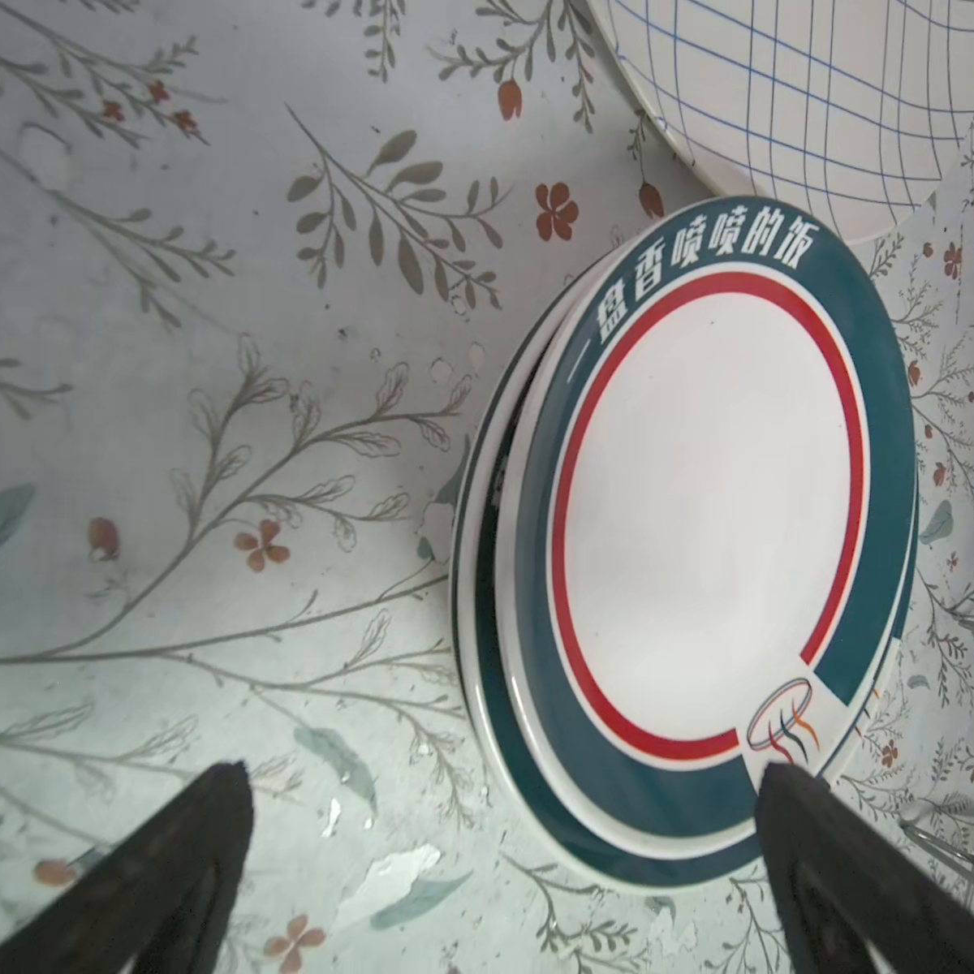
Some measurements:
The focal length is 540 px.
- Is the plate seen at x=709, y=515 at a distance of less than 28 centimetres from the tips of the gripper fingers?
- Yes
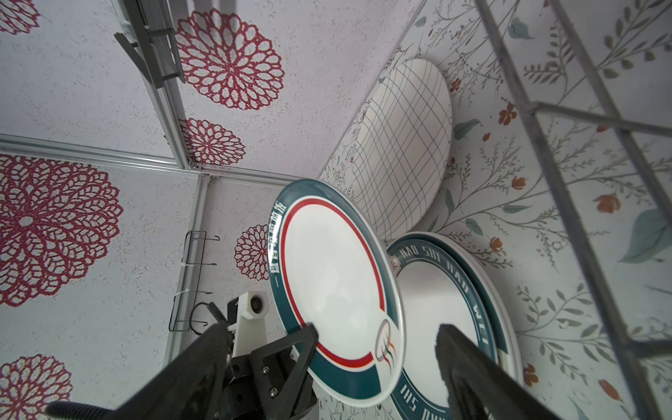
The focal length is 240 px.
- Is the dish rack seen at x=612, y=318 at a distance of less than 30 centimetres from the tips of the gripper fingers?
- Yes
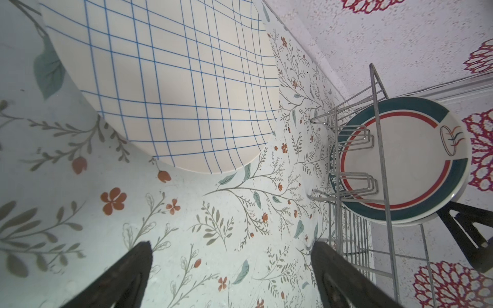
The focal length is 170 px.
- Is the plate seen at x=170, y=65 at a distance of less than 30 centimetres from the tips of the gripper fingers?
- Yes
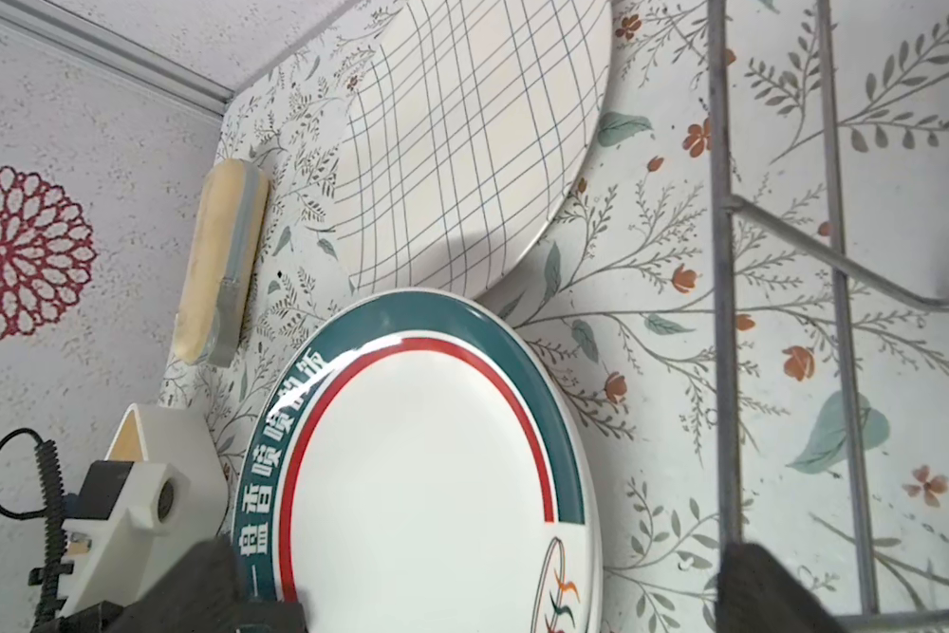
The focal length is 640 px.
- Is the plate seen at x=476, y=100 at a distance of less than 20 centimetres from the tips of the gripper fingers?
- No
